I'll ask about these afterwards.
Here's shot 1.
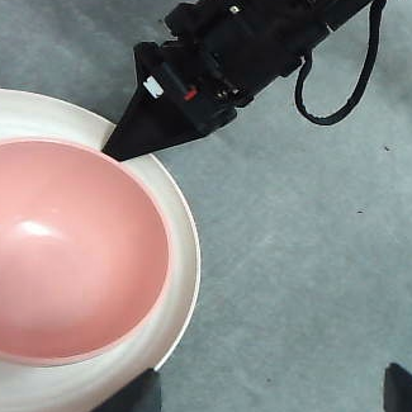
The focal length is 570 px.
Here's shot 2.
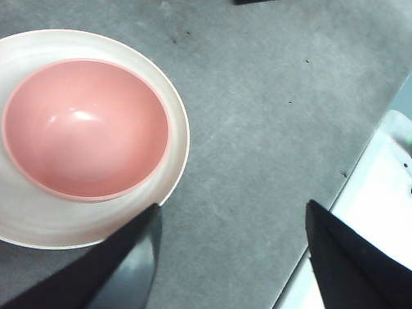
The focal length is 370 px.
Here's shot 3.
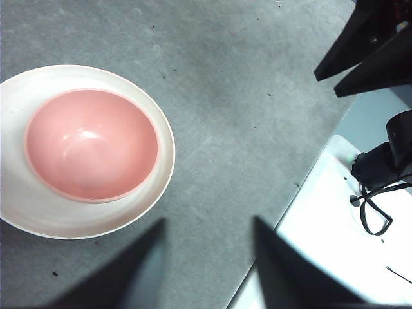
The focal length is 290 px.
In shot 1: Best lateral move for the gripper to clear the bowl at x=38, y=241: right.
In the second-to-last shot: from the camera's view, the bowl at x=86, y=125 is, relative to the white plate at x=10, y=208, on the right.
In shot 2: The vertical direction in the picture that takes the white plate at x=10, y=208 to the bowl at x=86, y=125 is up.
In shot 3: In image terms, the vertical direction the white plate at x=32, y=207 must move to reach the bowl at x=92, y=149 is up.
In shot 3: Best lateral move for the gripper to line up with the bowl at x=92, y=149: left.
